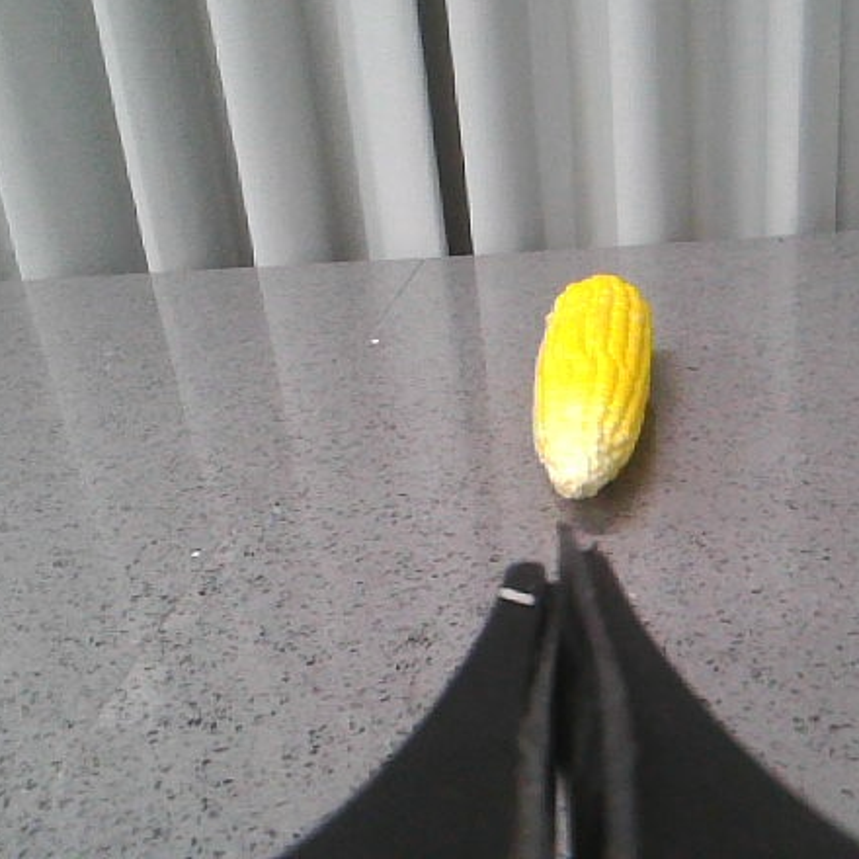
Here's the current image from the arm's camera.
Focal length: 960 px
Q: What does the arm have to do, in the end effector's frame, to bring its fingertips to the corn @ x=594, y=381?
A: Right 1.4 cm, down 6.3 cm, forward 24.4 cm
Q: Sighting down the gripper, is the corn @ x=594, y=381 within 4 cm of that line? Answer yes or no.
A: No
